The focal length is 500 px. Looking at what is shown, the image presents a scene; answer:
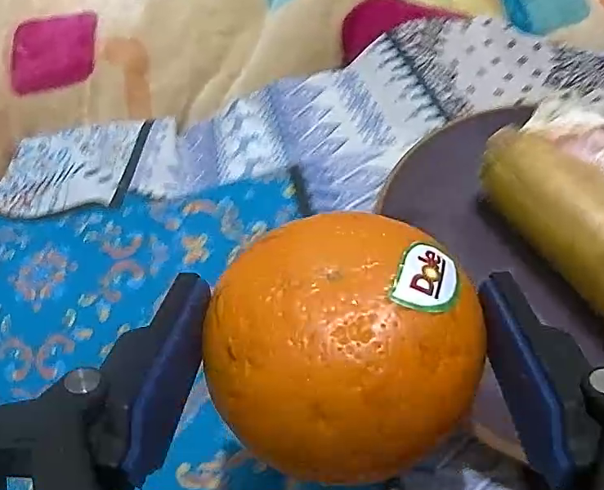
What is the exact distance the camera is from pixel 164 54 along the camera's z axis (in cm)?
39.3

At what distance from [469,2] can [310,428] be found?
46.3 cm

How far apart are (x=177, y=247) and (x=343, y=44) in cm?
23.3

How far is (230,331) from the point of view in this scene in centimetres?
10.2

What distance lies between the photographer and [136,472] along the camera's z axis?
0.232 feet

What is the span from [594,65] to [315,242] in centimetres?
31.1

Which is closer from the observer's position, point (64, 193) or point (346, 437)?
point (346, 437)

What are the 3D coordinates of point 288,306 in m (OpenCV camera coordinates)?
(-0.003, 0.012, 0.098)

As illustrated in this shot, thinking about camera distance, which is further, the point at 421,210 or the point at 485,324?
the point at 421,210

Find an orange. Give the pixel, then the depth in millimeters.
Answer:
(343, 345), 92 millimeters

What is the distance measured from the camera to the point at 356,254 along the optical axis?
0.103 meters

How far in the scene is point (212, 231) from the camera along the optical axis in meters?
0.227

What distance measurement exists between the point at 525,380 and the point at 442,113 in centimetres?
26.6

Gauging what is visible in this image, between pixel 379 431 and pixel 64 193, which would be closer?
pixel 379 431

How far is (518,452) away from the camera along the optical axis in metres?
0.137

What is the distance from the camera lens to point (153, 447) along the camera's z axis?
0.079 meters

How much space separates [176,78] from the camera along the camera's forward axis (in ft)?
1.283

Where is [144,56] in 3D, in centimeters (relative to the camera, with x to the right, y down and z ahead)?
(-13.8, -15.5, 39.2)
